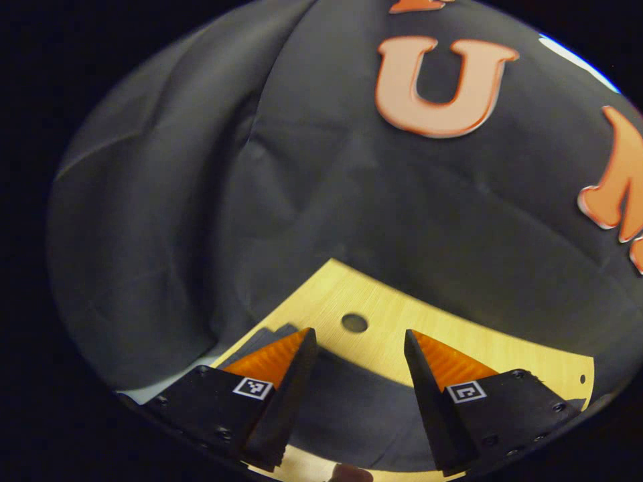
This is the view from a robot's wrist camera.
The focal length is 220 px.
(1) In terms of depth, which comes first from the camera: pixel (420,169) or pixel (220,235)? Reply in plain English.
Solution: That would be pixel (420,169).
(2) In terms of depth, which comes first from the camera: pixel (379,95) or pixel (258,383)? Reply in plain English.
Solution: That would be pixel (258,383).
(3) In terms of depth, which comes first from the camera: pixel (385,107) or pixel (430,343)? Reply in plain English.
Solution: That would be pixel (430,343).
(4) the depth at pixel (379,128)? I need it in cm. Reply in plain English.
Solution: The camera is 44.1 cm from pixel (379,128).
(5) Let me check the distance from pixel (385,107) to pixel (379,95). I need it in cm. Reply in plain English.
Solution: Approximately 4.6 cm.
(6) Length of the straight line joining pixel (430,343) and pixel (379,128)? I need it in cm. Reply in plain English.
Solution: Around 51.4 cm.
